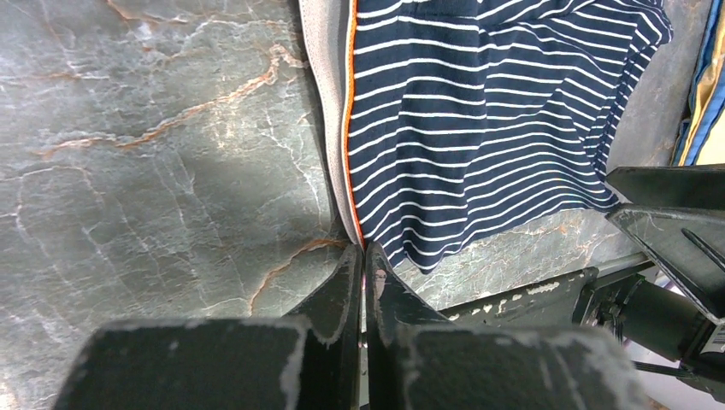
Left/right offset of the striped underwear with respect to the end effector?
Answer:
Right 5.7 cm.
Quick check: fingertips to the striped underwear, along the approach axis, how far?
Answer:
6.6 cm.
